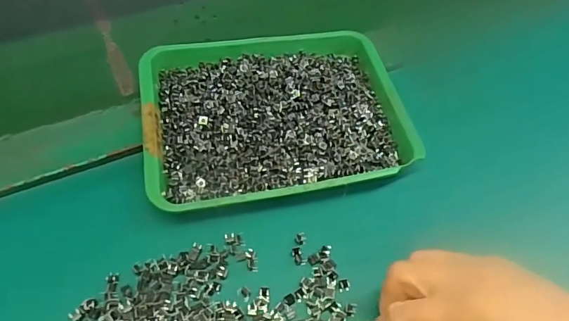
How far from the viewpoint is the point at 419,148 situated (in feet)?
1.12

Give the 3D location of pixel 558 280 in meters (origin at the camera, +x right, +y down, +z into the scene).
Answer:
(0.500, 0.219, 0.788)

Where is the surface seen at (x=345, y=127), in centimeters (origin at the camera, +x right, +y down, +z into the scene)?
(5.0, -2.7, 35.5)

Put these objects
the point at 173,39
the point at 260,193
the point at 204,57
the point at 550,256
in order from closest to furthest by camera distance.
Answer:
the point at 260,193
the point at 204,57
the point at 173,39
the point at 550,256

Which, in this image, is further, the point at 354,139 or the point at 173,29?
the point at 173,29

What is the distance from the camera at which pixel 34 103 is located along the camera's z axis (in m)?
0.40

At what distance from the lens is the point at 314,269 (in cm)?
29.7

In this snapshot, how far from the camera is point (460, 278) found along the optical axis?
228mm

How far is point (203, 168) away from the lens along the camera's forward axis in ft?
1.08

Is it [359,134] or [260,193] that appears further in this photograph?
[359,134]

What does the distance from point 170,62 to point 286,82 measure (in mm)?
110

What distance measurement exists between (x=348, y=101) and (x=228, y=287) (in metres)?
0.18

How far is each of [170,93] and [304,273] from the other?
191 millimetres

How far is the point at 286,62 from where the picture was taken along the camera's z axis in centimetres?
39.4

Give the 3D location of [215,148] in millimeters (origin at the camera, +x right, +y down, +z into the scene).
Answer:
(-54, -9, 338)

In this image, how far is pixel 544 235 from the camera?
82.1cm

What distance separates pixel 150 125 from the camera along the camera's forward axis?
34.1 cm

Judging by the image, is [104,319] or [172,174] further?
[172,174]

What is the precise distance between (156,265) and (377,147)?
0.638 feet

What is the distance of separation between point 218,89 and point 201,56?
0.06 meters

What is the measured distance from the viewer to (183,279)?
28.9 centimetres

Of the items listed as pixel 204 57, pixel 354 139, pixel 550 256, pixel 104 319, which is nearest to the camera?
pixel 104 319

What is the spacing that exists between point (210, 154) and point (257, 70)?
0.10 metres
